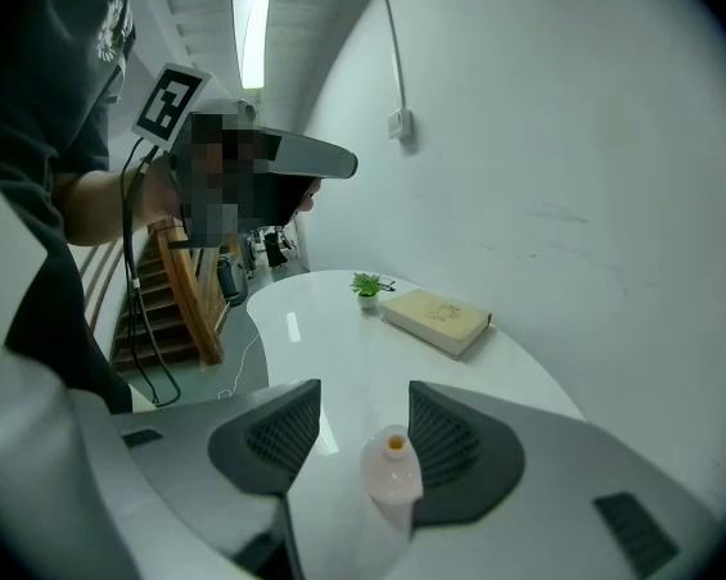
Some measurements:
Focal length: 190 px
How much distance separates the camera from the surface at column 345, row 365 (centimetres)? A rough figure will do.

Around 36 centimeters.

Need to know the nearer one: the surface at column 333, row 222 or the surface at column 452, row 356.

The surface at column 452, row 356, I think.

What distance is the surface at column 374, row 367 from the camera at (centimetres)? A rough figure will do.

35 centimeters or so.

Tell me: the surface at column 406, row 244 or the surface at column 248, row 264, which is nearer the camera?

Pretty sure it's the surface at column 406, row 244.

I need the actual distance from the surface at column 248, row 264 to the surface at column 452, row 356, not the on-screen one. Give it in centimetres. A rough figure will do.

I get 429 centimeters.

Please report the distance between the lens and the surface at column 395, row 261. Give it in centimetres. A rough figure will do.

That's 83 centimeters.

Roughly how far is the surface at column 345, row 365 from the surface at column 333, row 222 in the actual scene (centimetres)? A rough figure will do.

Looks like 142 centimeters.

